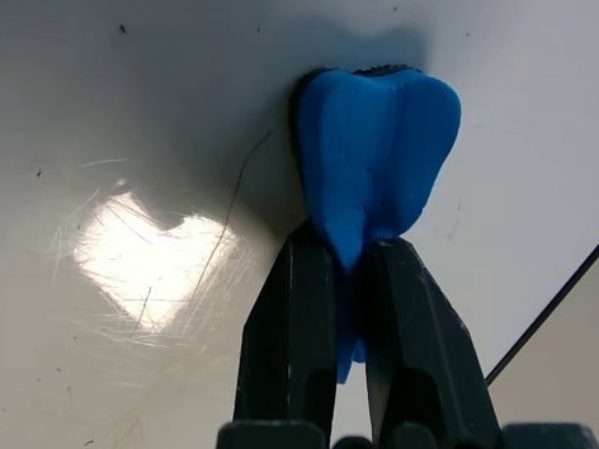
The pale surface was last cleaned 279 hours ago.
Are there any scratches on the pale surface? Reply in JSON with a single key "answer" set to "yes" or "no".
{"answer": "yes"}
Seen from the camera, which is farther off, point (279, 377) or point (420, 166)? Tell me briefly.
For point (279, 377) versus point (420, 166), the deeper object is point (420, 166).
Estimate depth: the eraser near (375, 149). [centimetres] Use a full sentence.
From the viewpoint of this photo, the eraser near (375, 149) is 10.4 cm away.
From where this photo was taken, how far away is point (439, 265), in centimetres? Tell me briefly.
The range from the camera to point (439, 265) is 16.6 cm.
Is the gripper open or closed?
Closed on a blue object
Give an estimate of the distance between point (279, 307) and the eraser near (375, 149). [centimetres] Use a full sentence.
Going straight from point (279, 307) to the eraser near (375, 149) covers 3.8 cm.
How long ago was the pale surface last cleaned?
The pale surface was last cleaned 279 hours ago.
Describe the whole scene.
A black gripper is pinching a blue object with a dark layer along its far edge, which looks like an eraser. Below it is a pale, shiny surface with scratches, small dark specks and a bright patch of reflected light. A thin dark line crosses the right side of the view.
